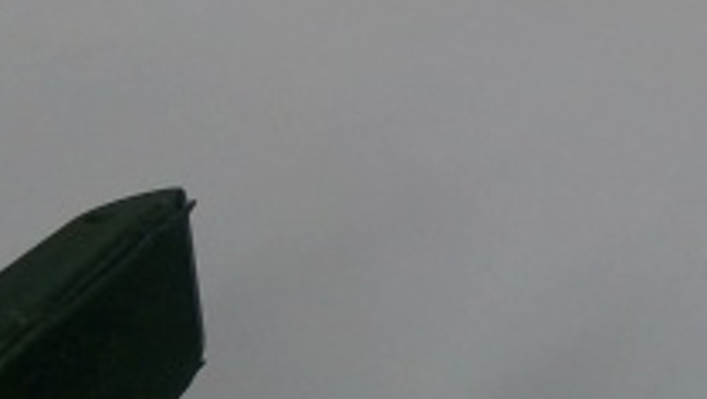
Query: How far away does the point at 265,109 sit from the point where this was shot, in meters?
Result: 0.262 meters
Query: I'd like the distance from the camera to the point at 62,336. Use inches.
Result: 2.8 inches
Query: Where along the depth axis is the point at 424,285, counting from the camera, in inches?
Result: 8.0 inches
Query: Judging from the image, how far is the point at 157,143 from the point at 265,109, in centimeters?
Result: 3.7 centimeters
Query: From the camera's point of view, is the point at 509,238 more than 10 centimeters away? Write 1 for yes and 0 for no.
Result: 1
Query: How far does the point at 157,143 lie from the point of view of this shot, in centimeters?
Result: 25.5 centimeters
